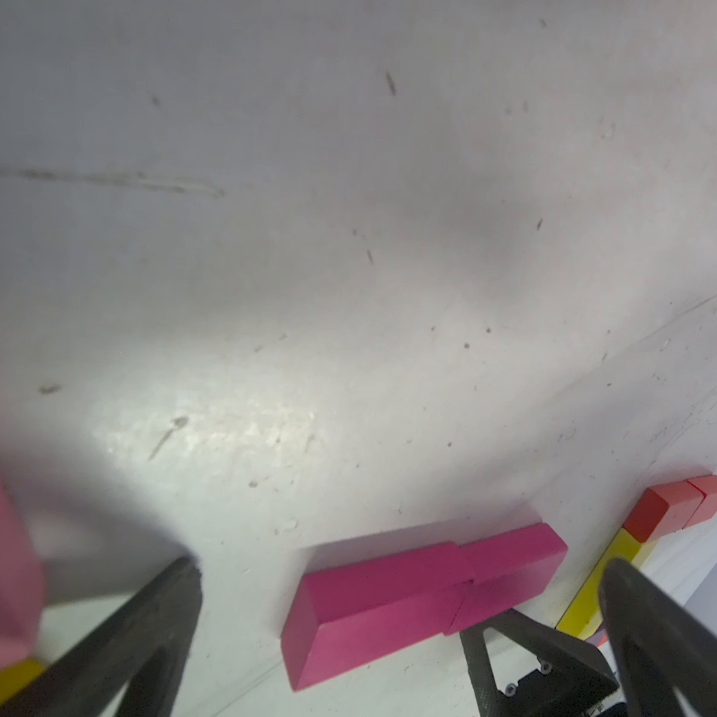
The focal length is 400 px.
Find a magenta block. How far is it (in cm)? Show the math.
Pixel: (368, 608)
Edge pixels: (280, 640), (470, 568)
Span in the image = sqrt((470 - 280)**2 + (640 - 568)**2) = 203 px
Physical span ~ 6.5 cm
Depth = focal length * physical span / span in the image = 400 * 6.5 / 203 = 12.8 cm
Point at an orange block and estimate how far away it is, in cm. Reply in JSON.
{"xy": [667, 506], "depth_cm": 23.7}
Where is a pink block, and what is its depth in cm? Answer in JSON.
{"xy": [515, 561], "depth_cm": 15.9}
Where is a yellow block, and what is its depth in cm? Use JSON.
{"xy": [579, 623], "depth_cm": 27.1}
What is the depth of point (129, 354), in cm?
6.7
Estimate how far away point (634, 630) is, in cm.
8.2
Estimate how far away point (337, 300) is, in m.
0.081
